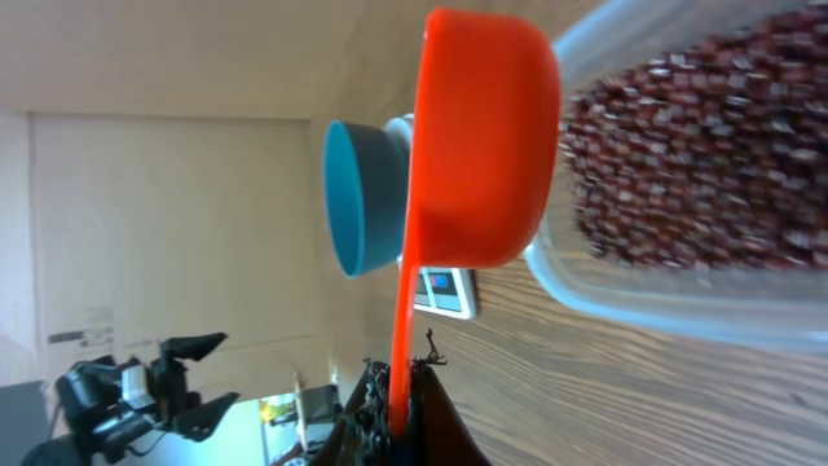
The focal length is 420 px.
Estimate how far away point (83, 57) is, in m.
0.720
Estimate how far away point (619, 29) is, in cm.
15.3
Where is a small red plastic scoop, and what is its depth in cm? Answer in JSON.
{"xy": [487, 110], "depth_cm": 9.0}
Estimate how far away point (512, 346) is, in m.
0.361
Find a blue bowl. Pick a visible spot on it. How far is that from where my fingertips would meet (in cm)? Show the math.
Where the fingertips would meet: pixel (409, 385), depth ≈ 9.5 cm
Blue bowl: pixel (364, 161), depth ≈ 37.9 cm
Forward = object depth − fingertip depth = 37.9 − 9.5 = 28.4 cm
Right of the fingertips ≈ -4.1 cm
Down from the fingertips ≈ -9.8 cm
Straight-line distance = √(forward² + right² + down²) = √(28.4² + (-4.1)² + (-9.8)²) = 30.3 cm
